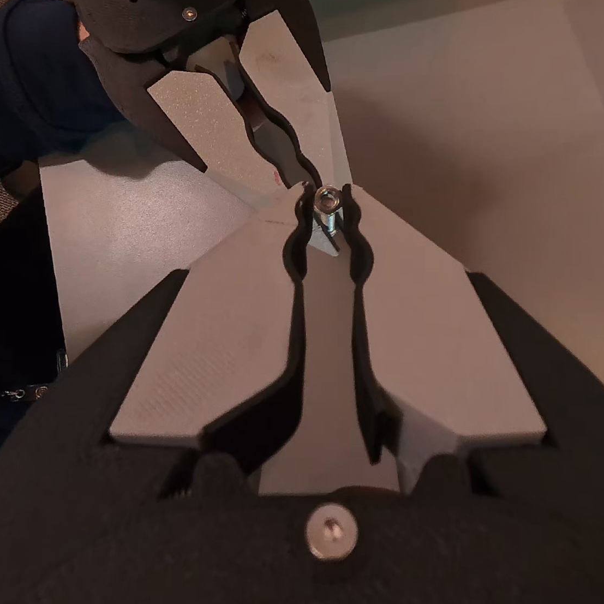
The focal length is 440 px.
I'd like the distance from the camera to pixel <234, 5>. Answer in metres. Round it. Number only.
0.17

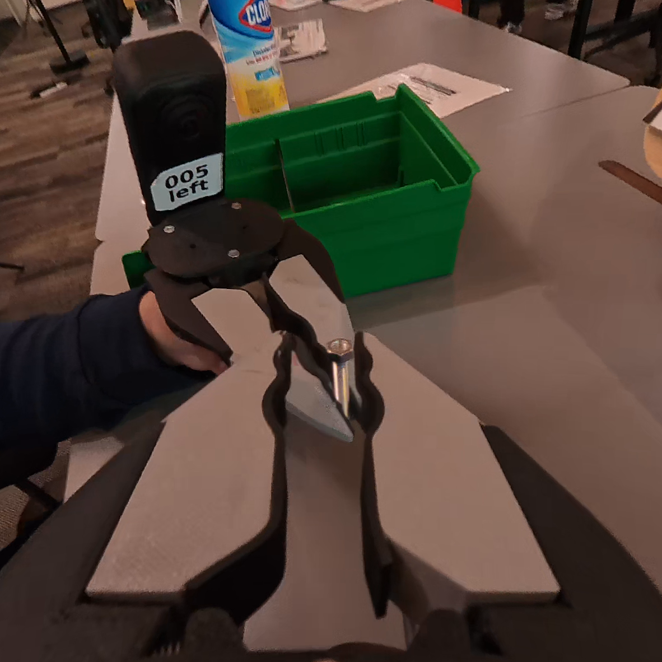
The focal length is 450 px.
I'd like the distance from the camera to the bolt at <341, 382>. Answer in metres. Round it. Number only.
0.18

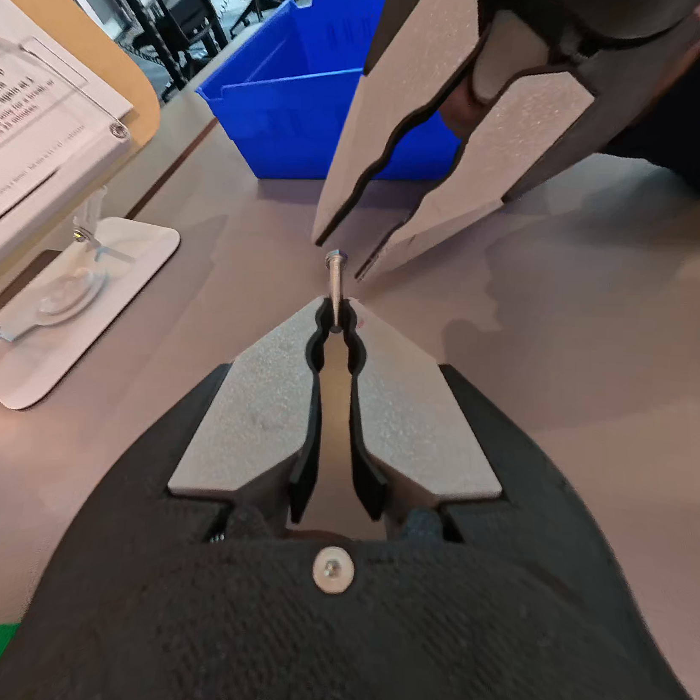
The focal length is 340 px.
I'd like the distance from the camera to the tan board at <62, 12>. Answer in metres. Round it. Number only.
0.25

